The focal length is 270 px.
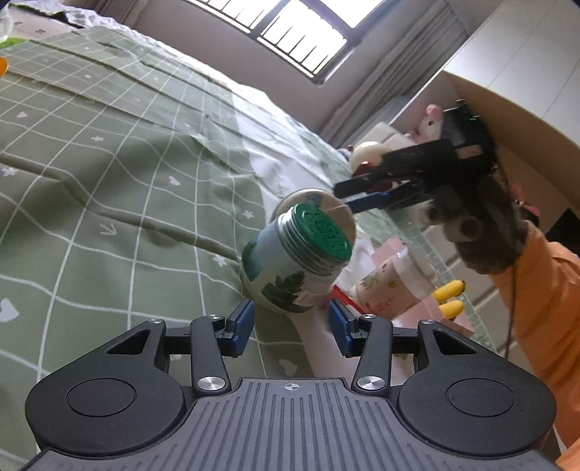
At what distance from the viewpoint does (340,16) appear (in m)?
1.65

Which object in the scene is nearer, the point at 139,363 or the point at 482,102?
the point at 139,363

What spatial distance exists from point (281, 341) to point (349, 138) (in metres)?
2.21

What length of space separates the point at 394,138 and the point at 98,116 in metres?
1.39

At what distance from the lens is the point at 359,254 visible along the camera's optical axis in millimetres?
475

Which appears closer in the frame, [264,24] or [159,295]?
[159,295]

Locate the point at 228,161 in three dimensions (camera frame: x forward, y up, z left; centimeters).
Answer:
(38.2, 11.6, 9.3)

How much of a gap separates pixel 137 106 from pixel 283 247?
313mm

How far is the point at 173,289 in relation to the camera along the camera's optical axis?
17.3 cm

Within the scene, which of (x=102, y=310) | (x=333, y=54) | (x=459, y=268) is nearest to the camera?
(x=102, y=310)

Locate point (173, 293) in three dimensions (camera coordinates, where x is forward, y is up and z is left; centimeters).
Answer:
(17.0, -3.6, 8.0)

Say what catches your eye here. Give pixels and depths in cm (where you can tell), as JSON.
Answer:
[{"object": "green checked bedspread", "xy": [109, 181], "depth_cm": 19.0}, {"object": "orange sleeve", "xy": [544, 290]}, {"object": "clear jar", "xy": [290, 268]}, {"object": "printed cup", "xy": [392, 286], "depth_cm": 31.2}, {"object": "pink box", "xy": [388, 250]}]

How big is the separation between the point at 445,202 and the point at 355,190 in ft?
0.35

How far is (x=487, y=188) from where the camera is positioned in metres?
0.24

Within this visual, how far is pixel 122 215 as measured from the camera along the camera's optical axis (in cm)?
18.6

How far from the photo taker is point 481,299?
29.05 inches

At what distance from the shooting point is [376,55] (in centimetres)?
184.0

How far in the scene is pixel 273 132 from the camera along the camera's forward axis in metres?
0.73
